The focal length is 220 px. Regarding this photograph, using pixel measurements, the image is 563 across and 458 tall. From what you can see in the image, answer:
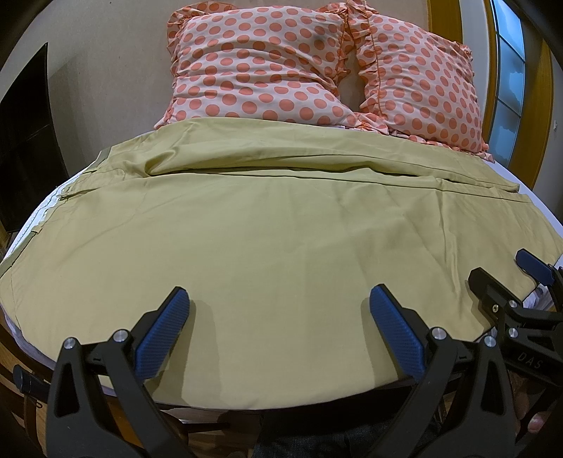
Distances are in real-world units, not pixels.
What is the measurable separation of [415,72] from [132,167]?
59.6cm

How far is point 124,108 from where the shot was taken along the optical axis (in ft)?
1.556

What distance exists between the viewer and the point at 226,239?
0.149 meters

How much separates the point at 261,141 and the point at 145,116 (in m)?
0.510

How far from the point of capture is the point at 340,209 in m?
0.173

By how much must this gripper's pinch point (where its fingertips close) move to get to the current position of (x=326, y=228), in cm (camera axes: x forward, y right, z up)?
(2.5, 3.4, 3.7)

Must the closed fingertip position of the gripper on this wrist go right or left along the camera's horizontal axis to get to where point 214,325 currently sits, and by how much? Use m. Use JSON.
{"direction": "left", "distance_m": 0.033}

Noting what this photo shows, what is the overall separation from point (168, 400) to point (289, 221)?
0.141 m

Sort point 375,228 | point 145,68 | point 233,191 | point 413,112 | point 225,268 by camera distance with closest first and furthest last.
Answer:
point 225,268
point 375,228
point 233,191
point 413,112
point 145,68

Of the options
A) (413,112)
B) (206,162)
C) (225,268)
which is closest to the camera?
(225,268)

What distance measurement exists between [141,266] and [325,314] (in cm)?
12.3

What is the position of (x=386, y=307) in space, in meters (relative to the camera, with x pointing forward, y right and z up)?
(0.088, 0.049, -0.035)

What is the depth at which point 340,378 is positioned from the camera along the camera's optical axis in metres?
0.079

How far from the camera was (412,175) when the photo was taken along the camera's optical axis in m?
0.238

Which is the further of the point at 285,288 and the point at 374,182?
the point at 374,182

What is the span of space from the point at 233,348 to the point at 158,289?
0.061 metres

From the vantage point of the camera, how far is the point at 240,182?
0.210 m

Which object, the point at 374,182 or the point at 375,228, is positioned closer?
the point at 375,228

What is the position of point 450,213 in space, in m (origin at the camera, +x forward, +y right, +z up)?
(0.176, 0.179, 0.019)

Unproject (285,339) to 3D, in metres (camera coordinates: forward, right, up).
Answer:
(0.096, 0.002, -0.052)

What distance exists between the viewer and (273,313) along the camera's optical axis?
0.107 metres

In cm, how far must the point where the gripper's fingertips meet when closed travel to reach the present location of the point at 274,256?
2.1

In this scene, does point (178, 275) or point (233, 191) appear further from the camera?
point (233, 191)

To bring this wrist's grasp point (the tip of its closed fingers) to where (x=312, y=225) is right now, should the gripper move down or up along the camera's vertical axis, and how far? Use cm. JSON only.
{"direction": "up", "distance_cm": 4.0}

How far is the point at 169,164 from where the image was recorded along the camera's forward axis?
22.3cm

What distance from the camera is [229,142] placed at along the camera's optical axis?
24.9 centimetres

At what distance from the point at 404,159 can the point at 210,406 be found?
0.335 meters
